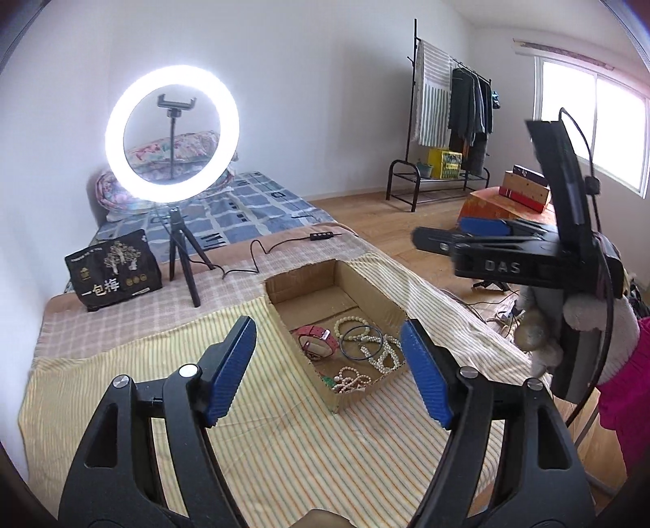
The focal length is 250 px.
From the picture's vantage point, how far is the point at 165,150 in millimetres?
893

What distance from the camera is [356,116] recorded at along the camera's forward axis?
1.839m

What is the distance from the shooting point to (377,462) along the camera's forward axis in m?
0.228

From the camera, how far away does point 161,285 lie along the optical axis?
50.0 centimetres

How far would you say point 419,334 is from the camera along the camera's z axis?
104 mm

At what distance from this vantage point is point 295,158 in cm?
178.2

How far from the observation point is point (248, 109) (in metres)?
1.422

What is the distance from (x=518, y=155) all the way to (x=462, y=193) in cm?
95.2

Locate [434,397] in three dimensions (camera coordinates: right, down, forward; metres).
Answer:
(0.041, 0.053, 0.077)

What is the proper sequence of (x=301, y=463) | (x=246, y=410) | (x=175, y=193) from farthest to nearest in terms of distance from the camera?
(x=175, y=193), (x=246, y=410), (x=301, y=463)

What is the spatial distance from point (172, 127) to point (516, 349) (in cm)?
77.3

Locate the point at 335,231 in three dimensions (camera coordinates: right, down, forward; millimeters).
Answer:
(29, -78, 784)

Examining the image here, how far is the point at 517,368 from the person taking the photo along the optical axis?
324 mm

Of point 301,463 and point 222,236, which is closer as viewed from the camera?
point 301,463

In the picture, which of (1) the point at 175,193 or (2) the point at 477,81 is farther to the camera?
(2) the point at 477,81

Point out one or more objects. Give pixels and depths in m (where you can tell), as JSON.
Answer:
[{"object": "dark bangle", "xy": [360, 347]}, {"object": "shallow cardboard box", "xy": [390, 303], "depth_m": 0.409}, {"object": "red watch", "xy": [315, 335], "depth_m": 0.345}]

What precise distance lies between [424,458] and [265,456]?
20.2 cm

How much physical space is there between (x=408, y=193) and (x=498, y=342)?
6.804 feet
